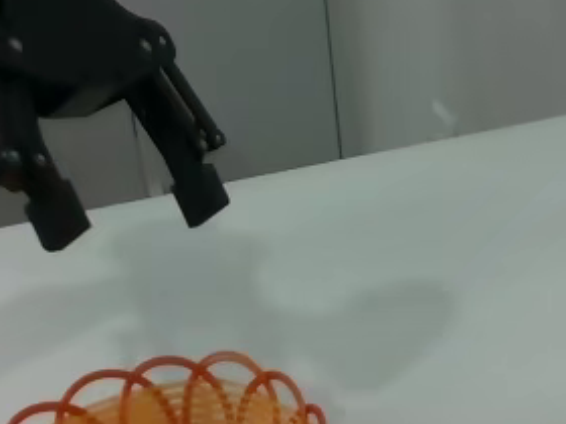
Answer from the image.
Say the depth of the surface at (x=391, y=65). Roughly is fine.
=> 5 feet
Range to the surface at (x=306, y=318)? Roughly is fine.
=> 2 feet
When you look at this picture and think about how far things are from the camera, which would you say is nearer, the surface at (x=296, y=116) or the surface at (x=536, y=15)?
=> The surface at (x=536, y=15)
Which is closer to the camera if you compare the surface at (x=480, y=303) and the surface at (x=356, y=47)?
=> The surface at (x=480, y=303)
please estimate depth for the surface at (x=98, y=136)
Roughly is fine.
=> 7 feet
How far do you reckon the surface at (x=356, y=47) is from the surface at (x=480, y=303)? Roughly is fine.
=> 4 feet
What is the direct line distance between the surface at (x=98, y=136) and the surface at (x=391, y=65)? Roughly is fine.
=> 2 feet
